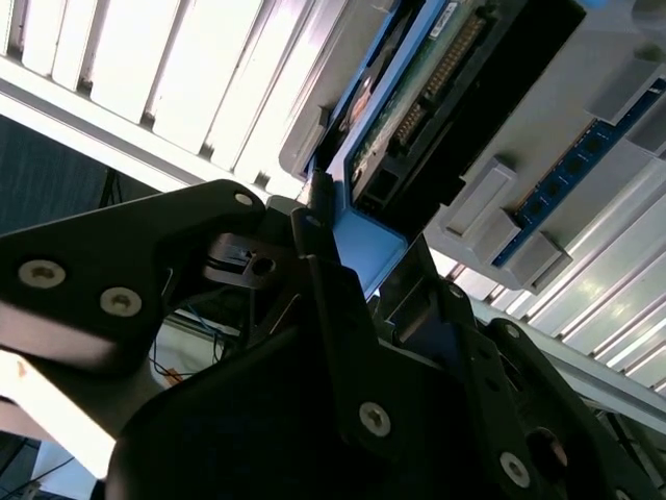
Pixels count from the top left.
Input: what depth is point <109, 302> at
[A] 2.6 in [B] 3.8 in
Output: A
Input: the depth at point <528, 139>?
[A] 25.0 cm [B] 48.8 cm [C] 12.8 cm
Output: A
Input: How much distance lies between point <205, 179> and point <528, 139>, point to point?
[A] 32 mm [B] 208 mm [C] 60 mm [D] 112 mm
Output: B
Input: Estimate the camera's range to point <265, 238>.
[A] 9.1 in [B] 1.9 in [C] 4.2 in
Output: C
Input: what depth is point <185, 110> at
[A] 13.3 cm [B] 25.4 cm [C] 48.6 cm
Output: B
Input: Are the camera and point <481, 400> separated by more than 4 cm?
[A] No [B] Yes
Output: B
